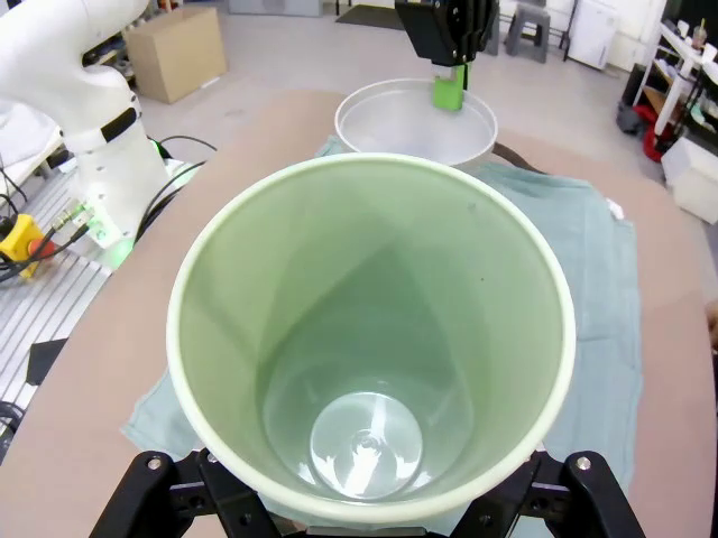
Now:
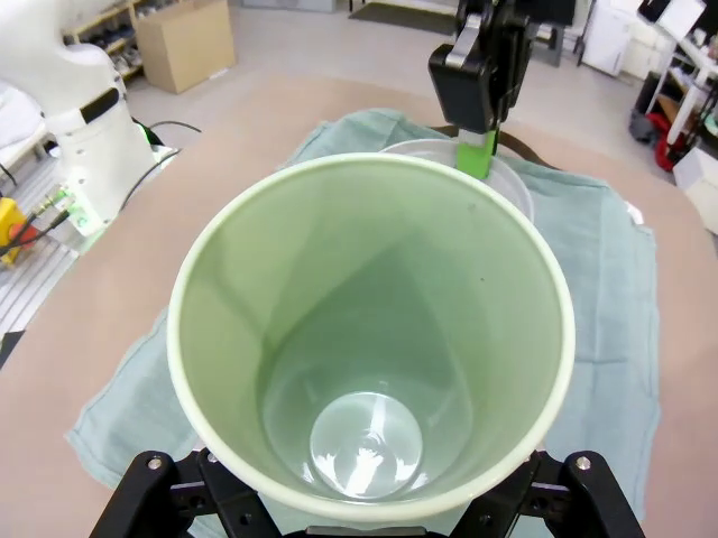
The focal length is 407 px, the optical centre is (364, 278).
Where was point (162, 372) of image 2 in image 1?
hidden
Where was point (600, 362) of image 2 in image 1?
[586, 342]
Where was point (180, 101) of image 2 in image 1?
[173, 111]
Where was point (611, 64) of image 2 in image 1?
[597, 58]
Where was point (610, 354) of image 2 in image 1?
[596, 337]
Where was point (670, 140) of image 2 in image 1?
[657, 131]
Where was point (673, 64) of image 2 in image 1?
[658, 56]
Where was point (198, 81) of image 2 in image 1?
[190, 90]
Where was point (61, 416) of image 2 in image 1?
[112, 414]
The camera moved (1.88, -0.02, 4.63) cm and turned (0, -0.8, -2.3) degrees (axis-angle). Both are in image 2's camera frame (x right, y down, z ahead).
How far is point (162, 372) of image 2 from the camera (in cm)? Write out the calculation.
Match in image 1: hidden, so can't triangulate
Depth by eye ≈ 22.9 cm
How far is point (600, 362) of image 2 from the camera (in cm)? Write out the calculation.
Match in image 1: (586, 342)
Lens distortion: too large to triangulate
Depth by eye ≈ 25.5 cm
